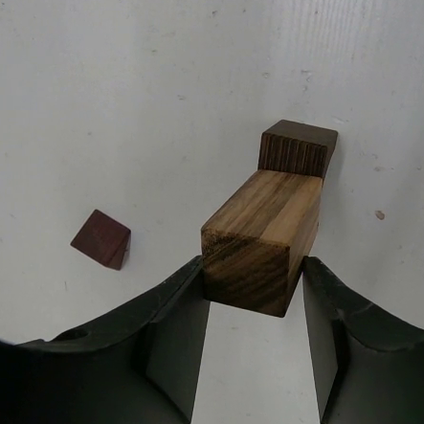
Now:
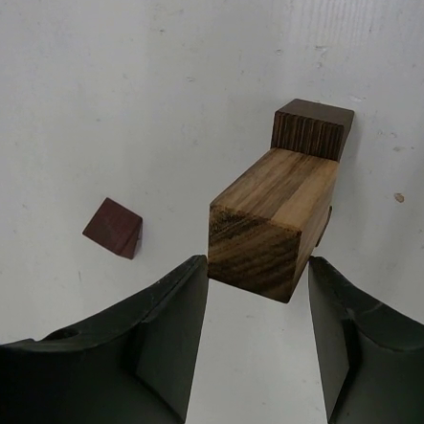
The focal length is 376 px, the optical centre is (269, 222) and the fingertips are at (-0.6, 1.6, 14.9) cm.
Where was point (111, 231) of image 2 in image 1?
[99, 242]
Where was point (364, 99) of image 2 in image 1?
[346, 121]
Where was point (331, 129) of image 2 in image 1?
[315, 150]
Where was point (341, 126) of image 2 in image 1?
[324, 147]
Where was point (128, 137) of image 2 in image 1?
[119, 151]
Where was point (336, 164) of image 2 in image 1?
[320, 180]
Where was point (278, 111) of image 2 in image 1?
[264, 132]
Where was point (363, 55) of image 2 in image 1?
[346, 81]
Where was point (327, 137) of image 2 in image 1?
[312, 157]
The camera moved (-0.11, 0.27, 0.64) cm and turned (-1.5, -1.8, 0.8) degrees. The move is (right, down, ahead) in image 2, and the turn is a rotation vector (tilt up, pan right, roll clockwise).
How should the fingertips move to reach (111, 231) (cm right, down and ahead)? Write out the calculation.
Match in image 1: (99, 242)
Lens distortion: small
With the camera's turn undone = (99, 242) rotated by (1.5, 1.8, -0.8) degrees = (113, 234)
Parallax in y = 234 - 231 = 3 px, too small to triangulate
Depth by eye ≈ 24.6 cm
Right of the camera = (x - centre x) * depth / focal length = (111 - 269) * 24.6 / 376 = -10.3 cm
Down from the camera = (y - centre y) * depth / focal length = (231 - 222) * 24.6 / 376 = 0.6 cm
Offset = (right, down, depth) - fingertips = (-10.3, 0.6, 24.6) - (-0.6, 1.6, 14.9) = (-9.7, -1.0, 9.7) cm
Is that point where the fingertips would close? no
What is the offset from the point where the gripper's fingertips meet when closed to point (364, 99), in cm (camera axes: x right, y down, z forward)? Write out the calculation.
Match in image 1: (346, 121)
Lens distortion: small
With the camera's turn undone = (346, 121) rotated by (1.5, 1.8, -0.8) degrees = (358, 108)
Parallax in y = 108 - 99 = 9 px, too small to triangulate
Depth by eye ≈ 16.7 cm
Right of the camera = (x - centre x) * depth / focal length = (364 - 269) * 16.7 / 376 = 4.2 cm
Down from the camera = (y - centre y) * depth / focal length = (99 - 222) * 16.7 / 376 = -5.5 cm
Offset = (right, down, depth) - fingertips = (4.2, -5.5, 16.7) - (-0.6, 1.6, 14.9) = (4.8, -7.1, 1.8) cm
Is that point where the fingertips would close? no
